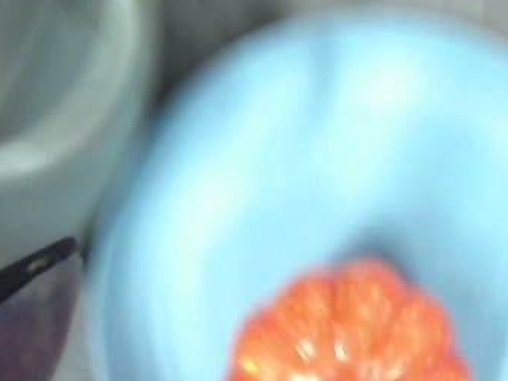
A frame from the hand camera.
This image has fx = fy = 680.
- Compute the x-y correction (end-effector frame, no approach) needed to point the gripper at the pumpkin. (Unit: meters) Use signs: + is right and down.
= +0.009, +0.064
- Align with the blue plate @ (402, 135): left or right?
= right
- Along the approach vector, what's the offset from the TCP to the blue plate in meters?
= 0.144
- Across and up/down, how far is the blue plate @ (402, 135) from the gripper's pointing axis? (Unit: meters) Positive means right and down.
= +0.034, +0.033
